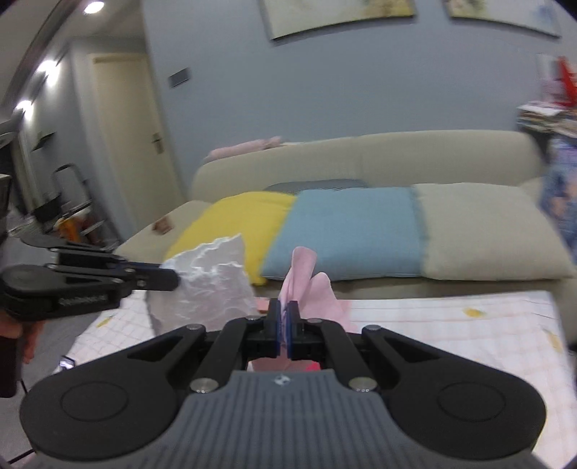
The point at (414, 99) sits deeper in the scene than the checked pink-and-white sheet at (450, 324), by 25 inches.
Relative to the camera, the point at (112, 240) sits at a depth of 89 inches.
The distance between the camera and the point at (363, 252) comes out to 24 inches.
